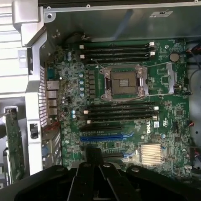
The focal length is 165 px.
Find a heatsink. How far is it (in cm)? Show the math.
Pixel: (152, 154)
Opposite edges: (151, 143), (151, 165)
Size in the image = 165 - 143 = 22 px
Actual size ≈ 4.7 cm
Depth = focal length * actual size / size in the image = 165 * 4.7 / 22 = 35.2 cm
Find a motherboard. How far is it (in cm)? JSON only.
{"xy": [164, 104], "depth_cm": 35.6}
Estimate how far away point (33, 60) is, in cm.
22.2
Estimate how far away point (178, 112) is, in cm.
35.6
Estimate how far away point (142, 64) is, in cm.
35.5
